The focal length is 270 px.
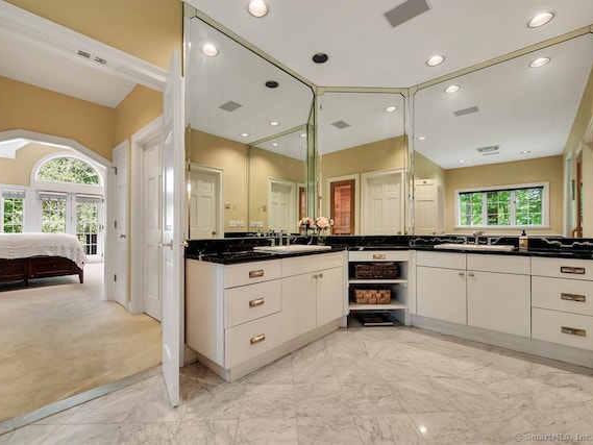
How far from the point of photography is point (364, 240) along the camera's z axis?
128 inches

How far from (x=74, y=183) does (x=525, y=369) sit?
969 cm

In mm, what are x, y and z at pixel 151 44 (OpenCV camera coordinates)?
(-1015, -1245, 1885)

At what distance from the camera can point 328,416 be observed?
1452 mm

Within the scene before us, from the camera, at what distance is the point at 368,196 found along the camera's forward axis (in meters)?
3.29

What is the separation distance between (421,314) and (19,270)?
5.97m

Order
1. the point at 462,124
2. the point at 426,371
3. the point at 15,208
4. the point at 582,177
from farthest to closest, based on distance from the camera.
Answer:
1. the point at 15,208
2. the point at 462,124
3. the point at 582,177
4. the point at 426,371

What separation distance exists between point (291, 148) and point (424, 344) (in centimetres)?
233

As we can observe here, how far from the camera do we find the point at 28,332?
255cm

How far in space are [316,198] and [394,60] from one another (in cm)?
161

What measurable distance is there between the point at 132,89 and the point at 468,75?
387cm

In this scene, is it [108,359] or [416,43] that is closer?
[108,359]

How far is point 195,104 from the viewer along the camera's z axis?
213 cm

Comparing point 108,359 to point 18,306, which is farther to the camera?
point 18,306

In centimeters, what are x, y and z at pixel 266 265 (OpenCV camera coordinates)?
(-22, 30, 192)

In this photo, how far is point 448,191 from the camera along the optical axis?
2.95 meters

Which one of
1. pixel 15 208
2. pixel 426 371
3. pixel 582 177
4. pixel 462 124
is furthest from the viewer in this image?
pixel 15 208

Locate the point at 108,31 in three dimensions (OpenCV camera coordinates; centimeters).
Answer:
(-118, -120, 169)

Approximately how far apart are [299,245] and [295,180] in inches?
29.6

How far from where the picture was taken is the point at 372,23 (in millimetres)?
2220

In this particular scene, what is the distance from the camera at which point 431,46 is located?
250 centimetres

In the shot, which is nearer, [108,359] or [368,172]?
[108,359]

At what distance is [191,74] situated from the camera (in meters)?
2.09
